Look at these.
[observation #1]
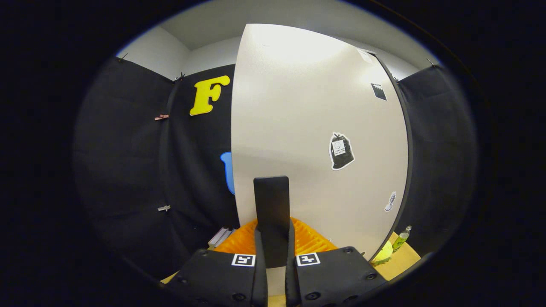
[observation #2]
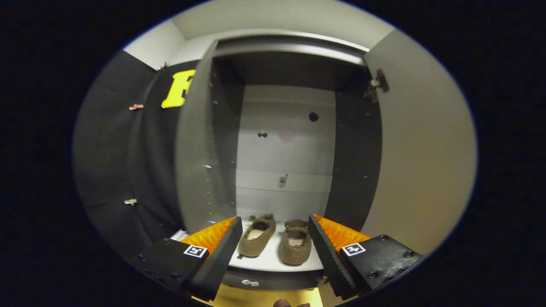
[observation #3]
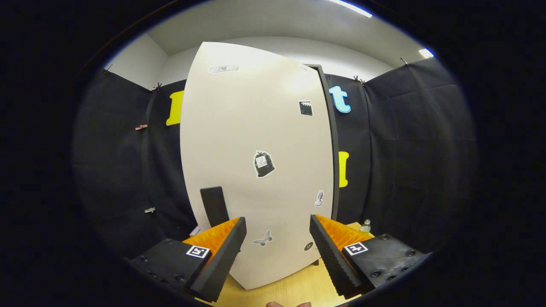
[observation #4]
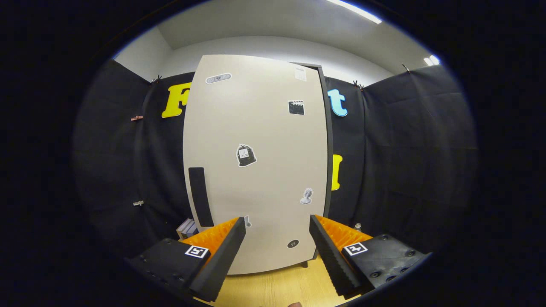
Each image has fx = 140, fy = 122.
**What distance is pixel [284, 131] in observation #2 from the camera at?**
About 0.428m.

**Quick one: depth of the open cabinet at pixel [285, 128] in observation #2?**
Looks like 0.427m.

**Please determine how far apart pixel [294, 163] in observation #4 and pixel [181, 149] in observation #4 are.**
About 0.722m, straight-line.

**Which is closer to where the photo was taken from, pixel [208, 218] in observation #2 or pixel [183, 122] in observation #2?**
Pixel [183, 122] in observation #2 is closer to the camera.

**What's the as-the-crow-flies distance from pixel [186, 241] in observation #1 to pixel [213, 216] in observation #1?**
It's about 0.368m.

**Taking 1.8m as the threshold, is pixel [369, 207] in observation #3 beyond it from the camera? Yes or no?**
no

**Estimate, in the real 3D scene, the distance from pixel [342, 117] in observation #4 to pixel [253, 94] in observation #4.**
Approximately 0.837m.

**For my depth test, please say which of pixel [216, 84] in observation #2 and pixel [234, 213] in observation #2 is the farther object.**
I think pixel [234, 213] in observation #2.

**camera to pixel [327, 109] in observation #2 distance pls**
I'd estimate 0.425m.

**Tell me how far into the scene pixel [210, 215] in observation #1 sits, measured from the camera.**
Roughly 0.750m from the viewpoint.

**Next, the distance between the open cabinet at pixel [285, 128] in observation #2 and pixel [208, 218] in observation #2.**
~0.361m

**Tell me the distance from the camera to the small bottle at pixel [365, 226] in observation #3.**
0.470m from the camera.

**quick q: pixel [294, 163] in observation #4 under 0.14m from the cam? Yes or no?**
no

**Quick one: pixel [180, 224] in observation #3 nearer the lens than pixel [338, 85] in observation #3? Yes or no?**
yes

